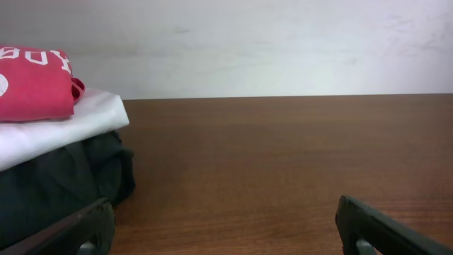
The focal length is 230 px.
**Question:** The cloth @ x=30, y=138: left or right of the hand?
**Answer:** Looks like left.

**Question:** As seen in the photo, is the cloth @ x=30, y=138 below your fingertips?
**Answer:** No.

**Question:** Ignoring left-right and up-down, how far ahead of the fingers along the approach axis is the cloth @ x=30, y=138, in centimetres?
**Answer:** About 10.7 centimetres along the axis.

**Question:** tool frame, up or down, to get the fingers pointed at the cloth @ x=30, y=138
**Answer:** It's down in the gripper's frame.

